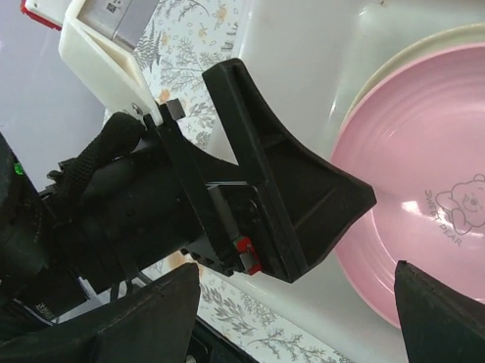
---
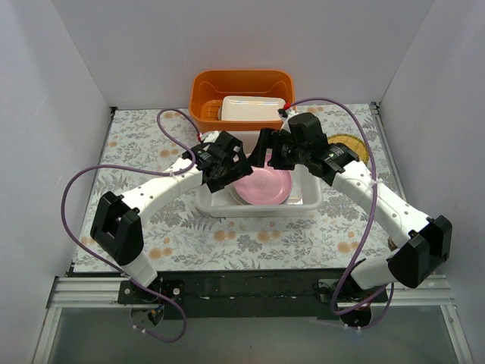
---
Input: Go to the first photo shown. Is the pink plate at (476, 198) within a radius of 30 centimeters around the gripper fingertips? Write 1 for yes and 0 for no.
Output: 1
